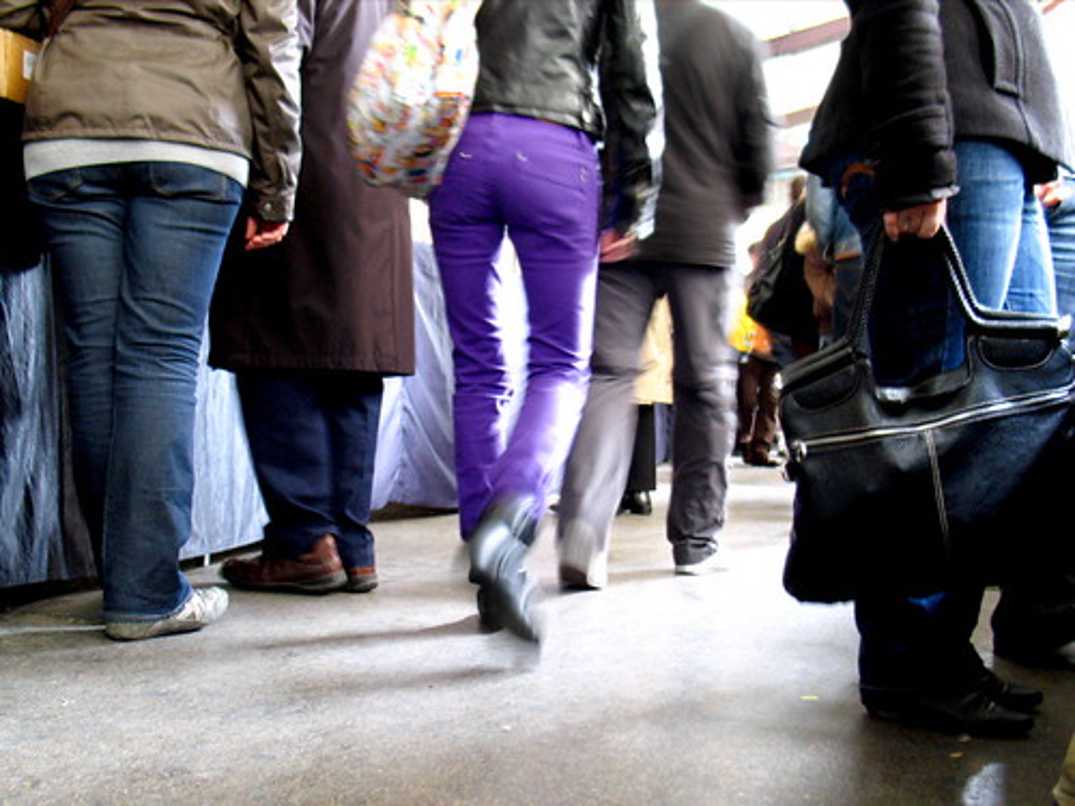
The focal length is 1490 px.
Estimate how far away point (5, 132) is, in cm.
299.4
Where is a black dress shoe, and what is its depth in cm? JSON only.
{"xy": [949, 712], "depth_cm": 243.4}
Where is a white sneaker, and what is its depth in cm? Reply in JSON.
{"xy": [177, 622], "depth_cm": 293.8}
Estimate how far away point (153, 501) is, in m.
2.898
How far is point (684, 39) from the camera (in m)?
3.548
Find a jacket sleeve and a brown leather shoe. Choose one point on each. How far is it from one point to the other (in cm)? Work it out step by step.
Jacket sleeve: at (753, 130), depth ≈ 357.3 cm
Brown leather shoe: at (291, 570), depth ≈ 334.4 cm
Offset across the image ≈ 148.2 cm
Depth offset = 357.3 - 334.4 = 22.9 cm
Distance = √(offset across the image² + depth offset²) = √(148.2² + 22.9²) = 150.0 cm
